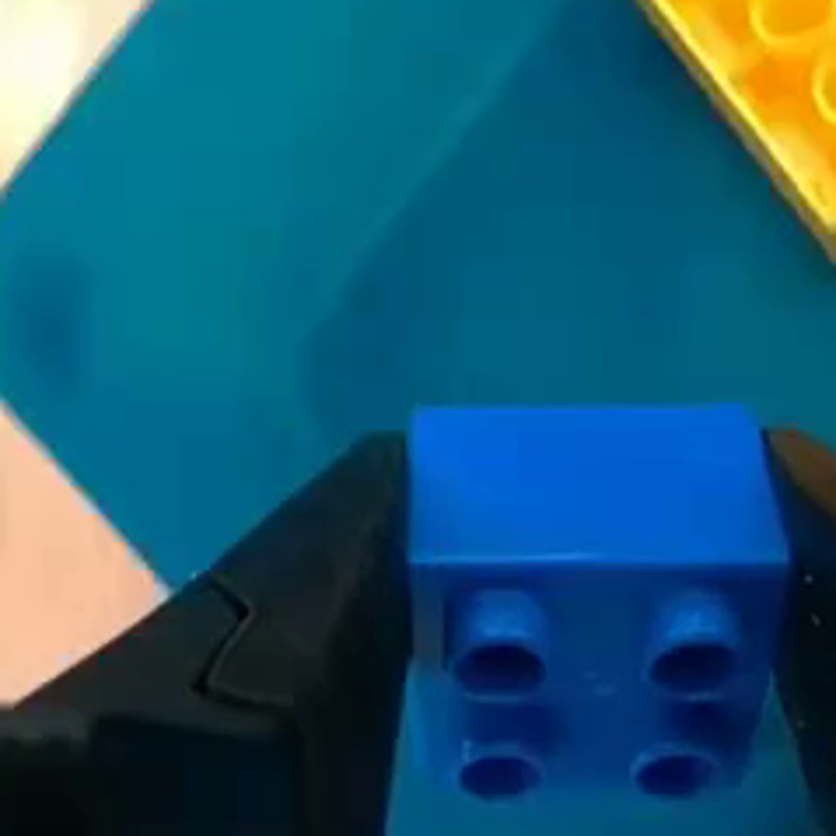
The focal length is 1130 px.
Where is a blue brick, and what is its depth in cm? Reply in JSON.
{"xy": [596, 550], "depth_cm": 8.9}
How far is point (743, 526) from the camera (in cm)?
9.0
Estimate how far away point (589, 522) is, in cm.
9.1
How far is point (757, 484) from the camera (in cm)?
9.6
